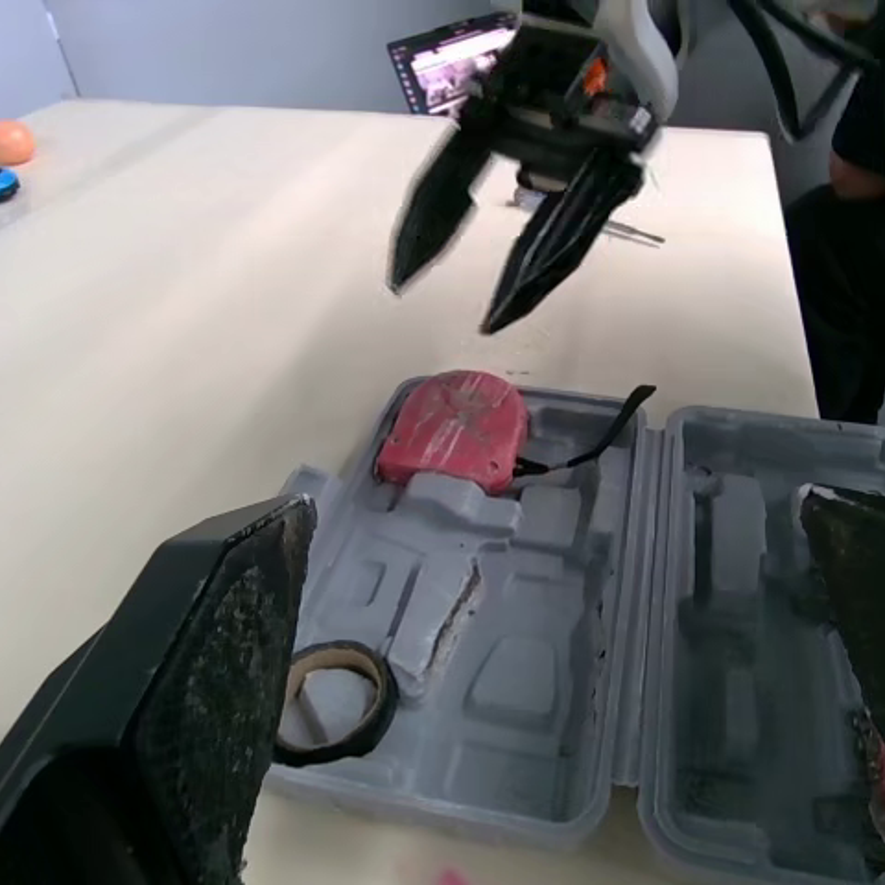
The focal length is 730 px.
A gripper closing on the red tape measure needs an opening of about 59 mm.
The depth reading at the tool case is 237 mm.
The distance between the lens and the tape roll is 230 mm.
